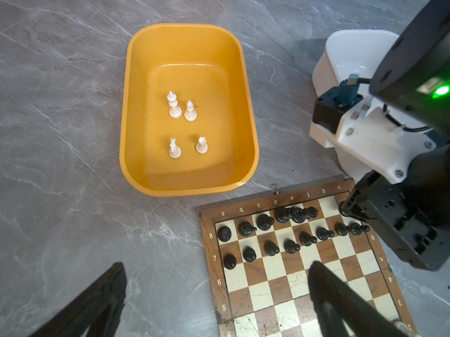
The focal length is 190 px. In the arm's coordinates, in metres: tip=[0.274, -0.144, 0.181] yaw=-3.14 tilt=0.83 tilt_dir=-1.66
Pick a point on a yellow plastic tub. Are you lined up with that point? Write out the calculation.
Yellow plastic tub: pixel (184, 59)
Spot straight below the gripper: (203, 254)
Error right in the image ≈ -0.040 m
Error up in the image ≈ 0.293 m
Image right, in the arm's axes = (cos(yaw), sin(yaw)) = (cos(-3.14), sin(-3.14)) = (-1.000, -0.002)
Image up, in the arm's axes = (-sin(yaw), cos(yaw)) = (0.002, -1.000)
Move = error right × image right + error up × image up = -0.040 × (-1.000, -0.002) + 0.293 × (0.002, -1.000) = (0.041, -0.293) m
Target = tip + move = (0.274, -0.144) + (0.041, -0.293) = (0.315, -0.437) m
Length of the move = √(0.041² + (-0.293)²) = 0.296 m
Lined up (within 0.02 m)? 0.296 ≥ 0.02, so no
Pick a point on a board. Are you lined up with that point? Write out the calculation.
Board: pixel (263, 304)
Spot straight below the gripper: (203, 254)
Error right in the image ≈ 0.073 m
Error up in the image ≈ -0.052 m
Image right, in the arm's axes = (cos(yaw), sin(yaw)) = (cos(-3.14), sin(-3.14)) = (-1.000, -0.002)
Image up, in the arm's axes = (-sin(yaw), cos(yaw)) = (0.002, -1.000)
Move = error right × image right + error up × image up = 0.073 × (-1.000, -0.002) + (-0.052) × (0.002, -1.000) = (-0.073, 0.052) m
Target = tip + move = (0.274, -0.144) + (-0.073, 0.052) = (0.201, -0.092) m
Length of the move = √((-0.073)² + 0.052²) = 0.090 m
Lined up (within 0.02 m)? 0.090 ≥ 0.02, so no
